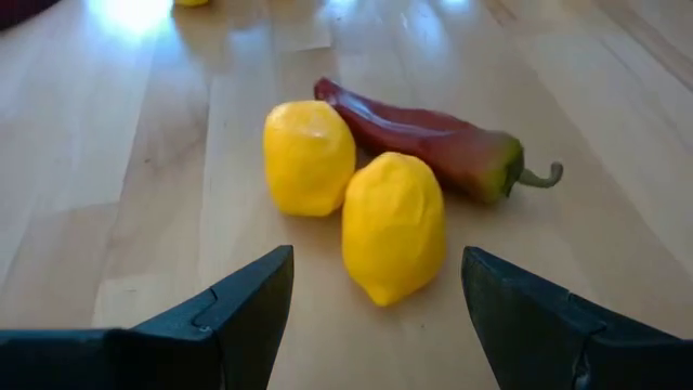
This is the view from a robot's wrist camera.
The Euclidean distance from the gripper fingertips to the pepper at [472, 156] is 8.6 centimetres.
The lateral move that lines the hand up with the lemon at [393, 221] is 0.7 centimetres to the right.
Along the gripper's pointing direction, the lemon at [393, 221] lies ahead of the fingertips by 3.2 centimetres.
